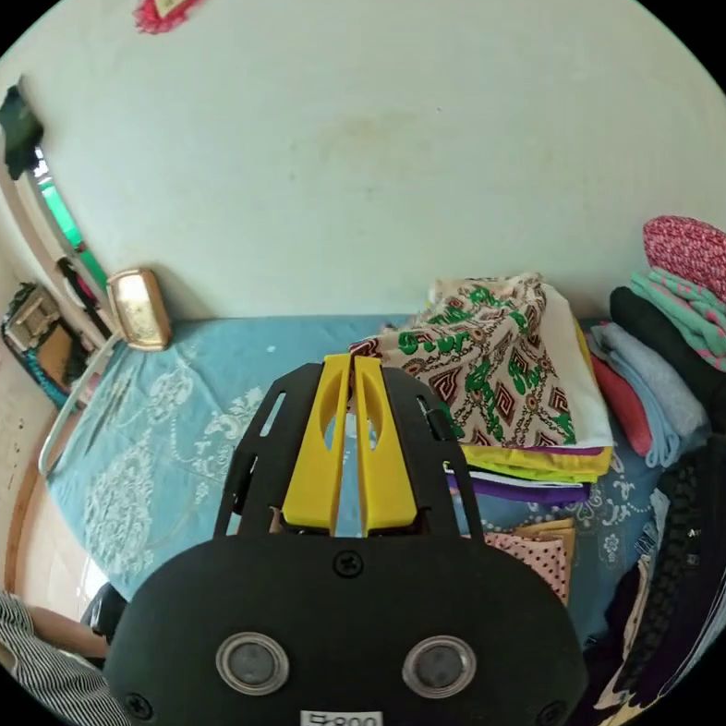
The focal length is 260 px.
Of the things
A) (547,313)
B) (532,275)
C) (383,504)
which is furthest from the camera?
(532,275)

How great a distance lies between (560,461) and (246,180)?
0.821 metres

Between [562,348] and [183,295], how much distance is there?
1.151 metres

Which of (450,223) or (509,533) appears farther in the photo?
(450,223)

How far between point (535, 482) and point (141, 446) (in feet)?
3.242

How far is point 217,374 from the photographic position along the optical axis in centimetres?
70.7

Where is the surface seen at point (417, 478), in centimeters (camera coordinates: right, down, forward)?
(1.6, 3.2, 6.8)

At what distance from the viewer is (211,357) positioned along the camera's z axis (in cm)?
75.5

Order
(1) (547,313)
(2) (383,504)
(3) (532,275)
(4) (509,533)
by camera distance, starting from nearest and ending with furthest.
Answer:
(2) (383,504) → (4) (509,533) → (1) (547,313) → (3) (532,275)

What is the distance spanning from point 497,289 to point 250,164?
0.603 meters

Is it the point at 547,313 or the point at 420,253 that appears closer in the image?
the point at 547,313

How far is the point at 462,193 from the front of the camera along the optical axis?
442 millimetres

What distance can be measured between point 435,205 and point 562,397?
0.436 m

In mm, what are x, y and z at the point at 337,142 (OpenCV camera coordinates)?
(-45, -438, 404)

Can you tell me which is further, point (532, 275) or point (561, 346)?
point (532, 275)

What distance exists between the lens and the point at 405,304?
2.292 feet

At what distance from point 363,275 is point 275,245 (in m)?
0.248

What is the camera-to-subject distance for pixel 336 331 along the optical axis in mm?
723

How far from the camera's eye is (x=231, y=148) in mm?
418

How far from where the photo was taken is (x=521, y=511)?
1.198 ft

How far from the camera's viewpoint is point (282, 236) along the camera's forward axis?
0.596 metres

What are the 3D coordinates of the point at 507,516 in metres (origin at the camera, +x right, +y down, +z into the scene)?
(0.256, 0.266, 0.366)

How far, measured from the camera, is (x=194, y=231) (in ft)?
1.987
